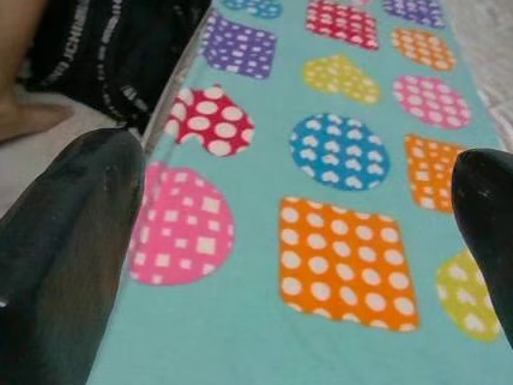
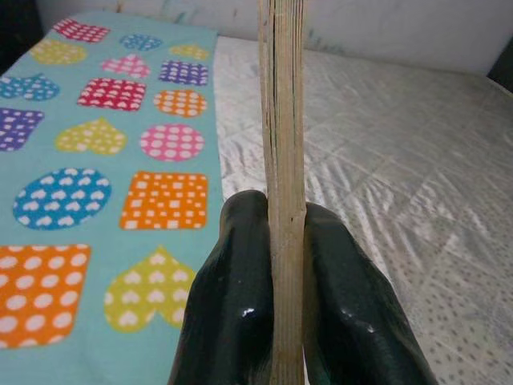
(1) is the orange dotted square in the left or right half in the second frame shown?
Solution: left
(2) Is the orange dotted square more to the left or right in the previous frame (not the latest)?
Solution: right
